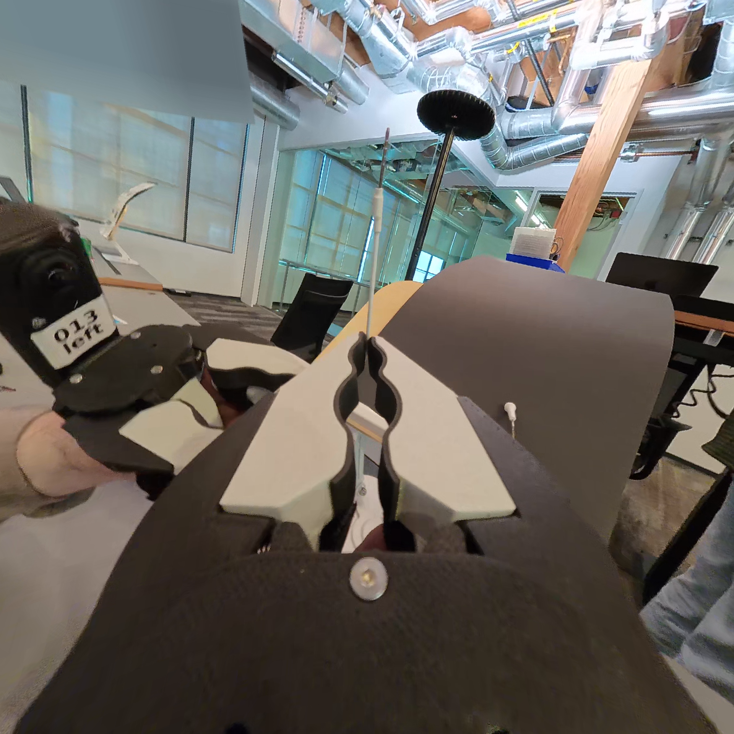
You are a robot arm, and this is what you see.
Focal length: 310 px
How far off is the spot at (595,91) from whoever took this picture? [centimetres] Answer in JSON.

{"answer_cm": 255.7}

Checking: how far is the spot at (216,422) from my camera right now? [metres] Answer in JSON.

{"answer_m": 0.193}

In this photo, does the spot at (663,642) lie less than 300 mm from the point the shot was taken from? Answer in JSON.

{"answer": false}

